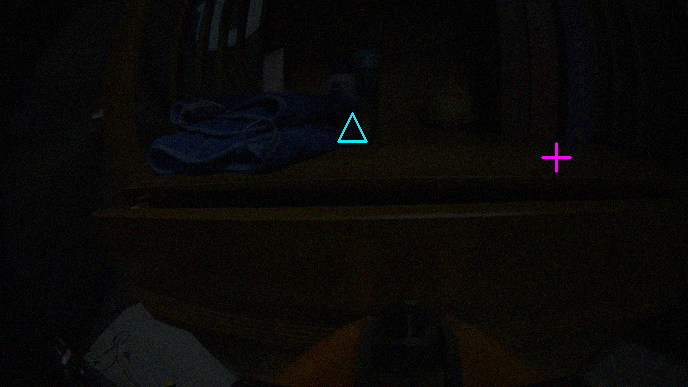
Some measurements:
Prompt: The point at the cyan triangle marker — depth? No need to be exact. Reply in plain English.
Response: The camera is separated from the point at the cyan triangle marker by 0.31 meters.

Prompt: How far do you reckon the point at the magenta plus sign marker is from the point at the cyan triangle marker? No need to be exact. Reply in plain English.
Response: The segment joining the point at the magenta plus sign marker and the point at the cyan triangle marker has a length of 0.21 meters.

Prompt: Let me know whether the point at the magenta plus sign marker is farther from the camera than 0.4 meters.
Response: nope

